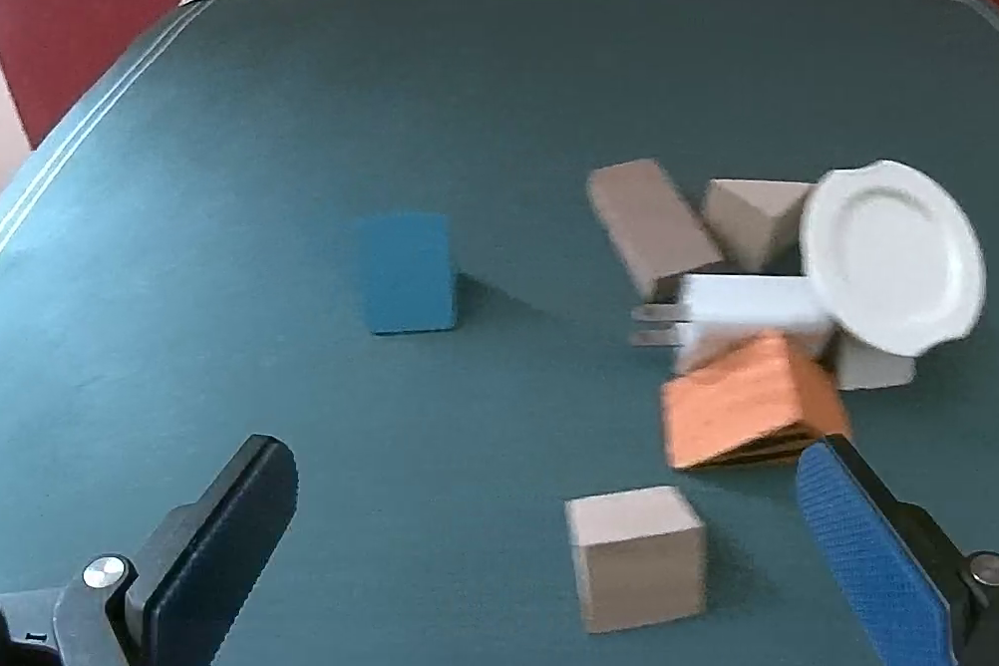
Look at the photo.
Input: the depth at the tan cube, in cm? Roughly is fine.
Output: 13
Input: Hey, how wide's the blue block, in cm? Roughly is fine.
Output: 3
Input: how far away is the white charger from the camera in this shot
Measure in cm. Roughly is fine.
Output: 16
Input: The green table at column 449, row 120 and the white plate: which of them is farther from the lens?
Output: green table
Input: What's the camera's distance to the orange wedge, in cm? Roughly is fine.
Output: 15
